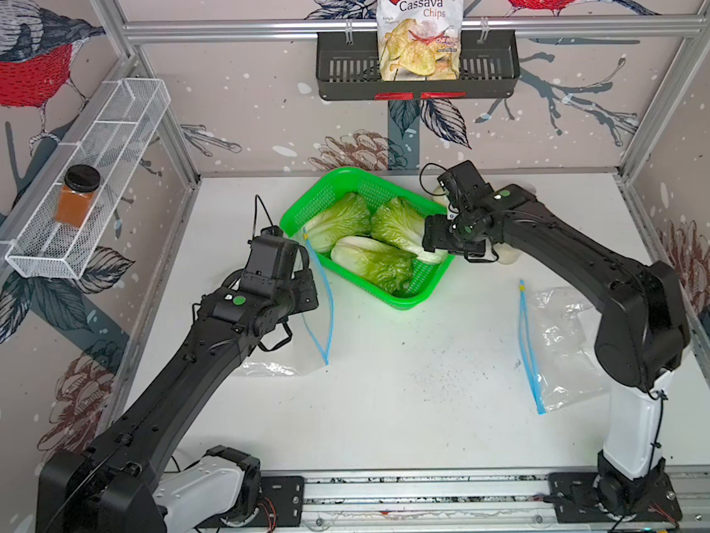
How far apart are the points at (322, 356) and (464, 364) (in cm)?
29.1
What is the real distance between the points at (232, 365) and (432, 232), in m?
0.43
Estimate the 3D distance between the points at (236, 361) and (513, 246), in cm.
39.3
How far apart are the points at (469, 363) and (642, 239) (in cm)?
55.6
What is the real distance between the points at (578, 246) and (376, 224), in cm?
50.8
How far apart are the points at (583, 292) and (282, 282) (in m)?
0.40
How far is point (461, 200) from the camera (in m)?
0.74
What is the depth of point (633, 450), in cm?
61.0
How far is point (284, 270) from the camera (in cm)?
64.7
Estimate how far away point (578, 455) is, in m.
0.80
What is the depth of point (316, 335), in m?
0.80
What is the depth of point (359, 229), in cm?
100.8
